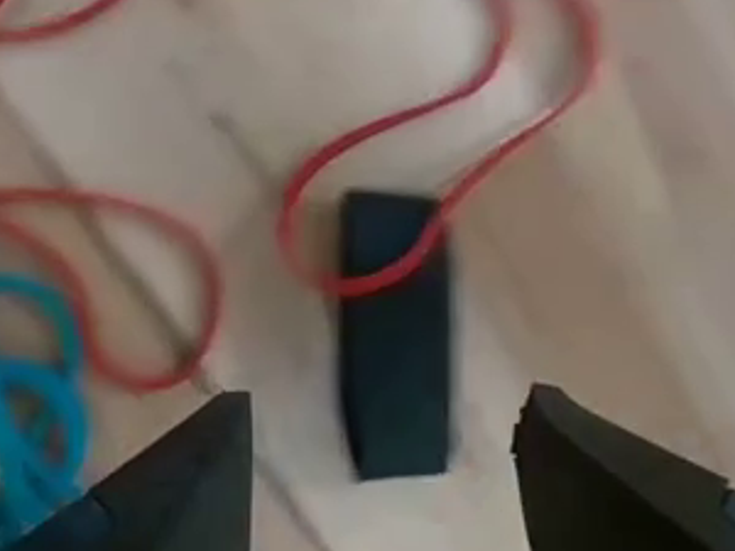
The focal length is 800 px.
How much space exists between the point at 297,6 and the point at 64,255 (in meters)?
0.067

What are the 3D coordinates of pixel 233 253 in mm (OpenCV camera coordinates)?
(-27, -4, 160)

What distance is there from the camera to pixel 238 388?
0.164 meters

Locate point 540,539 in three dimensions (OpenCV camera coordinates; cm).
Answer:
(2.1, 3.2, 9.6)

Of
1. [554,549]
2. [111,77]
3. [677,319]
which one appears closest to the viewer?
[554,549]

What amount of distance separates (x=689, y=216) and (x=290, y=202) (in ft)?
0.280

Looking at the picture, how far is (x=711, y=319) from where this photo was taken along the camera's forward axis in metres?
0.178

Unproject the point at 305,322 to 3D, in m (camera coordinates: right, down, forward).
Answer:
(-0.013, 0.010, 0.164)

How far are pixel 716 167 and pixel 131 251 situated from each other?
12.3 centimetres

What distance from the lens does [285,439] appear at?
6.57 inches

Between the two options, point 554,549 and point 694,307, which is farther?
point 694,307

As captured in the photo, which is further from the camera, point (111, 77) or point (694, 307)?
point (694, 307)

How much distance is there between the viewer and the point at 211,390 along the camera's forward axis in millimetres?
163

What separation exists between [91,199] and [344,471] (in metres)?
0.077

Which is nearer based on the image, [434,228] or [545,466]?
[545,466]

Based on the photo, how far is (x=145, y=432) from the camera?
162 mm

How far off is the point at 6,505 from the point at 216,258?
0.067m

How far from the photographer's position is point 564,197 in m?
0.169

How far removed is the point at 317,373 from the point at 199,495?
9.3 centimetres

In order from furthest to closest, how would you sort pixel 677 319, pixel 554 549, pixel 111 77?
pixel 677 319 > pixel 111 77 > pixel 554 549

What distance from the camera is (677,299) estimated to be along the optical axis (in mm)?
176

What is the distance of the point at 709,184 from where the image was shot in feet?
0.569

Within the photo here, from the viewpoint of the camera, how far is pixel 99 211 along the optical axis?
15.5cm
